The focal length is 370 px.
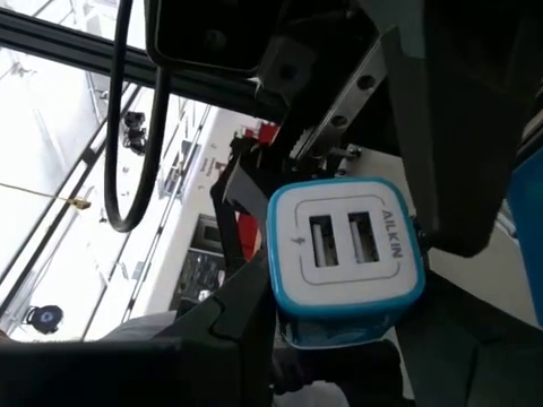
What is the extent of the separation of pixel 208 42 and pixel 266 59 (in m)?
0.022

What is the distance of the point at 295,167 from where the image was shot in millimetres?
168

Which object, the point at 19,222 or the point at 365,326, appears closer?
the point at 365,326

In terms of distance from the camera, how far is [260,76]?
0.149 m

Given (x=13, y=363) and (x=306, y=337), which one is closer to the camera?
(x=13, y=363)

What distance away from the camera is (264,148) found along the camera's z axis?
16.9cm

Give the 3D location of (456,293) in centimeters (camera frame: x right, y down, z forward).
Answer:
(3.9, 1.9, 7.4)

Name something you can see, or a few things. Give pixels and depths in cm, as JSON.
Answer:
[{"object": "small cyan-and-white USB charger cube", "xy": [346, 251], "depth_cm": 7.6}]

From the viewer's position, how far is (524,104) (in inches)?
2.87

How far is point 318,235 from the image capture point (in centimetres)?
7.9

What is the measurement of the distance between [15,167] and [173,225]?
170.8 cm

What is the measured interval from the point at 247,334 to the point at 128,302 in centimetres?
421.1

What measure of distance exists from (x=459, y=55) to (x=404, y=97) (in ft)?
0.051

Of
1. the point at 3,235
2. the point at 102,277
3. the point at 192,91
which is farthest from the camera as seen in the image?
the point at 102,277

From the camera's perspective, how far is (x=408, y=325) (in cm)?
8.2

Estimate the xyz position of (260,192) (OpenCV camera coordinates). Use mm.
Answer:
(-4, -4, 152)

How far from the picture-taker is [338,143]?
154mm

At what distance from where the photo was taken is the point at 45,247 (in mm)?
2513
